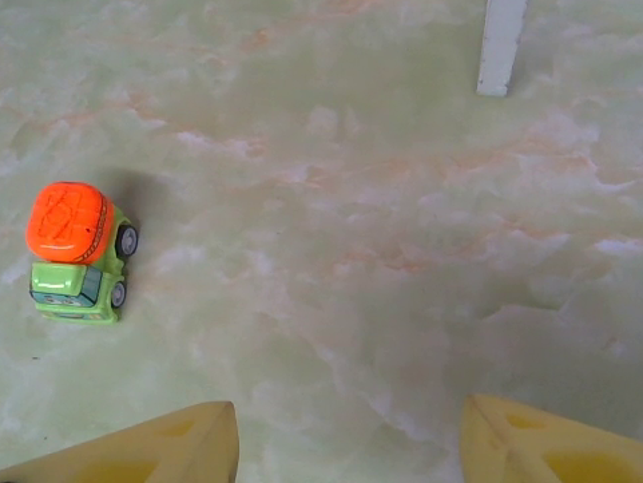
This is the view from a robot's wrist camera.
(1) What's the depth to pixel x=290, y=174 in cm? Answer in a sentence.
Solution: Pixel x=290, y=174 has a depth from the camera of 21.7 centimetres.
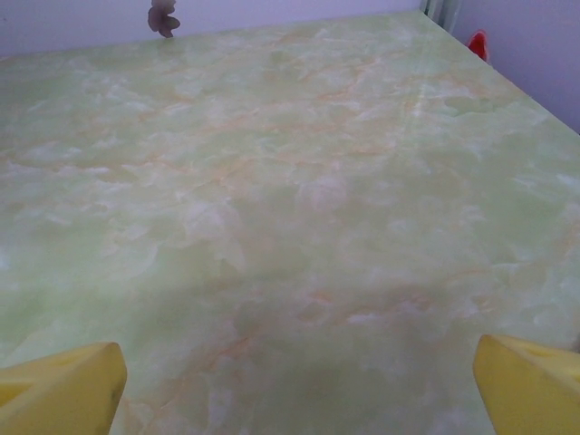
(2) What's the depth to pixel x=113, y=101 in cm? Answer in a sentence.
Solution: Pixel x=113, y=101 has a depth from the camera of 30.4 centimetres.
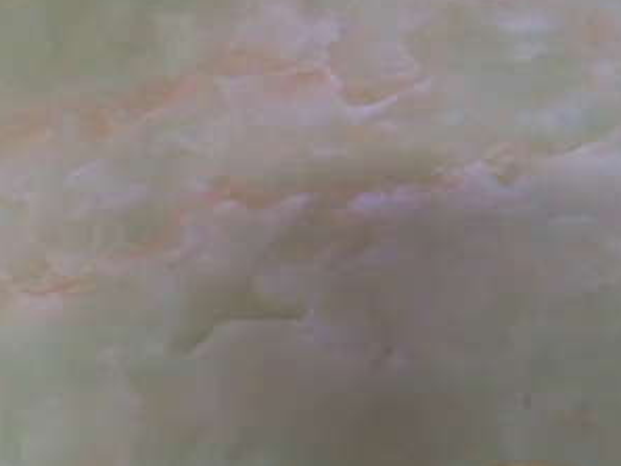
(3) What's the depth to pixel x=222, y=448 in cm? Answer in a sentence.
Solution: Pixel x=222, y=448 has a depth from the camera of 17.4 centimetres.
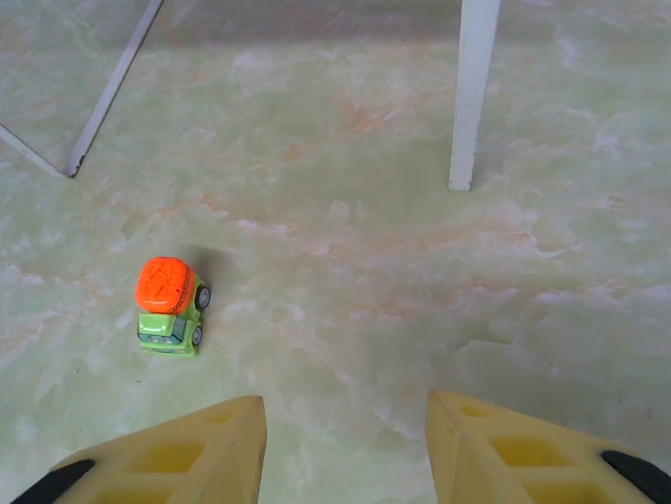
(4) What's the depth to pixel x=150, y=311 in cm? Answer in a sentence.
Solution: Pixel x=150, y=311 has a depth from the camera of 21.2 centimetres.
